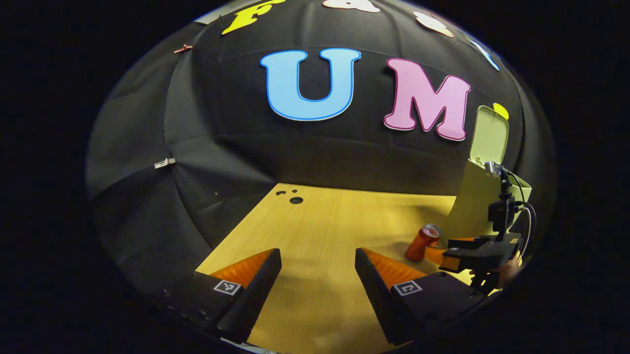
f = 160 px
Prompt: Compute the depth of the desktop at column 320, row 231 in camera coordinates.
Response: ~46.2 cm.

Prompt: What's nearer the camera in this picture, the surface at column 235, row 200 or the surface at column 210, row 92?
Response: The surface at column 210, row 92.

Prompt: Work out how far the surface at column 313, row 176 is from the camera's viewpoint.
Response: ~66.0 cm.

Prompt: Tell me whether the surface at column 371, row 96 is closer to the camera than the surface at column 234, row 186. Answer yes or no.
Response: Yes.

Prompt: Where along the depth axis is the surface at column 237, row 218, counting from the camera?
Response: ~72.6 cm.

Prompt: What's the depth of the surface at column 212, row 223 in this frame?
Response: ~64.3 cm.

